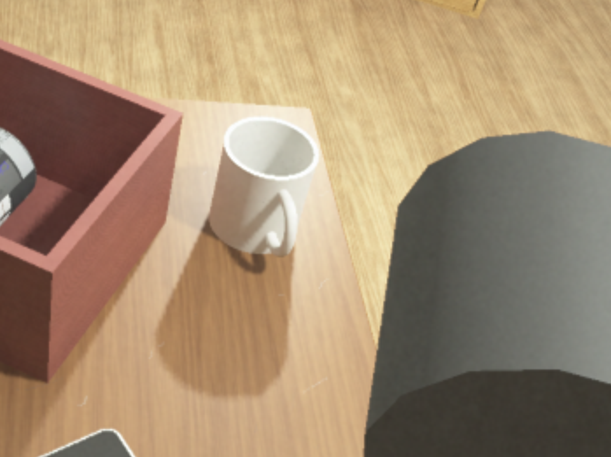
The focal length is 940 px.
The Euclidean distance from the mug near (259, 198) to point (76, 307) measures 18.5 centimetres.
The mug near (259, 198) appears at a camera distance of 76.9 centimetres.
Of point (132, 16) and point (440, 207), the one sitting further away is point (132, 16).
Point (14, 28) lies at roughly 206.1 centimetres from the camera.
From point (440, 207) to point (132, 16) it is 197.8 centimetres.
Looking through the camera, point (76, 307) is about 66.2 centimetres away.
